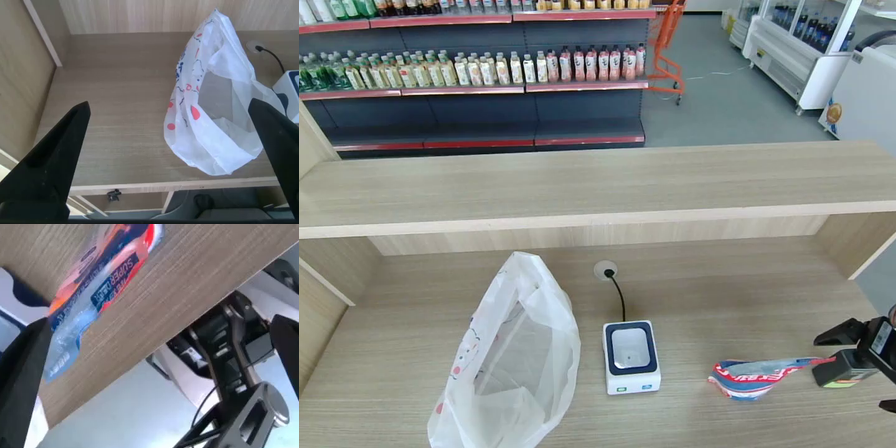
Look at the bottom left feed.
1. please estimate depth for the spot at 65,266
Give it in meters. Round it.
Estimated at 0.32 m.
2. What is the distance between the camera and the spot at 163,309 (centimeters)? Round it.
That's 31 cm.
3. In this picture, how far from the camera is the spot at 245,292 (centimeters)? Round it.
Around 90 cm.
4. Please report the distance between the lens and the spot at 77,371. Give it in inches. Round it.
I'd say 16 in.
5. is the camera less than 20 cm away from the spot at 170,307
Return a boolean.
False
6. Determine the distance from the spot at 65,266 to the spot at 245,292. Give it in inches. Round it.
~28 in
